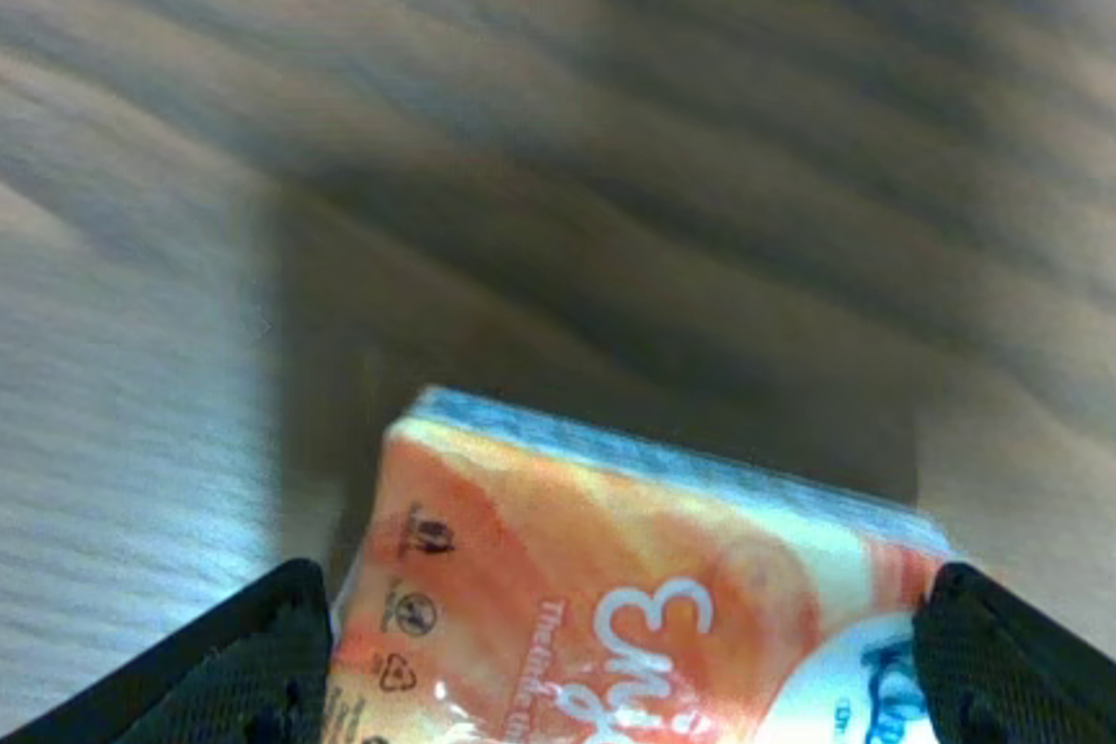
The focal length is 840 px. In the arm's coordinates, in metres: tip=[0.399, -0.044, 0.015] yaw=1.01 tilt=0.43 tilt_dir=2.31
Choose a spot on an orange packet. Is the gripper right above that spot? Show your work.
Orange packet: pixel (626, 605)
Going straight down, the gripper lands at: (609, 610)
Offset right in the image ≈ 0.002 m
Offset up in the image ≈ 0.001 m
Image right, in the arm's axes = (cos(yaw), sin(yaw)) = (cos(1.01), sin(1.01)) = (0.532, 0.847)
Image up, in the arm's axes = (-sin(yaw), cos(yaw)) = (-0.847, 0.532)
Move = offset right * image right + offset up * image up = 0.002 * (0.532, 0.847) + 0.001 * (-0.847, 0.532) = (0.000, 0.002) m
Target = tip + move = (0.399, -0.044) + (0.000, 0.002) = (0.399, -0.042) m
Distance to move = sqrt(0.000^2 + 0.002^2) = 0.002 m
Lined up (within 0.02 m)? 0.002 < 0.02, so yes
